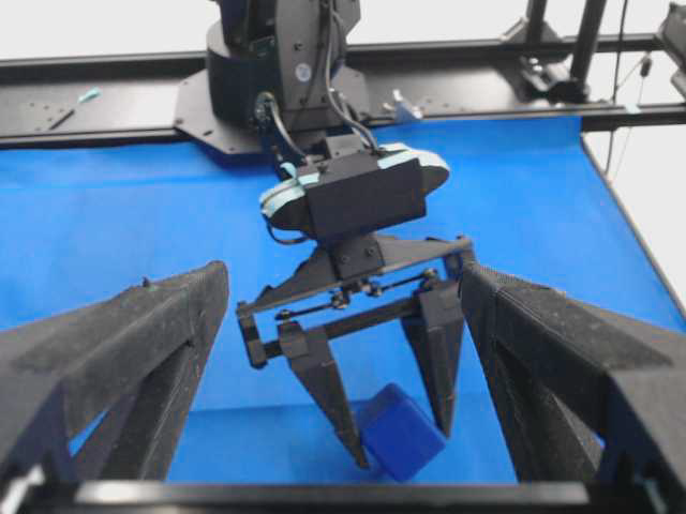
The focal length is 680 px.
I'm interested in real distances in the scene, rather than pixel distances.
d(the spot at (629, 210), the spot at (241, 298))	361 mm
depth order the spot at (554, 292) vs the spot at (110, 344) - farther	the spot at (554, 292)
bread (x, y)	no bread in view
